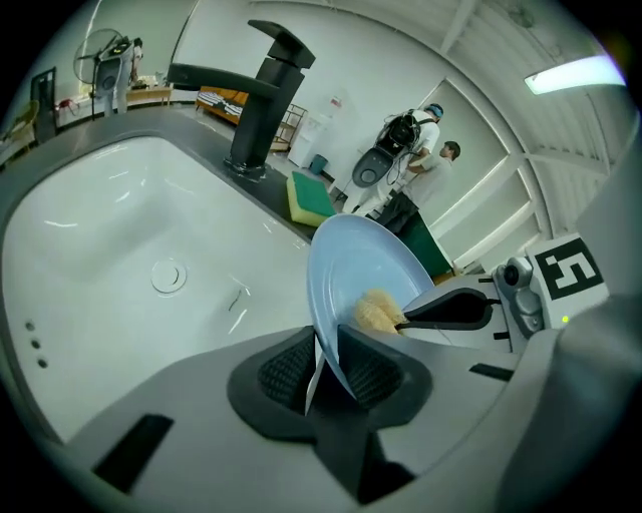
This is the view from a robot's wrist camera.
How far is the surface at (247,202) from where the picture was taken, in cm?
It's 18.3 cm away.
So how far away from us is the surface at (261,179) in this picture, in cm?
Around 20.1 cm.
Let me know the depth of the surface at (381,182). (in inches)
62.2 in.
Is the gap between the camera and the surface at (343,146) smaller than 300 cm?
yep
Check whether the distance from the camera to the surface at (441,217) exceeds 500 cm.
nope
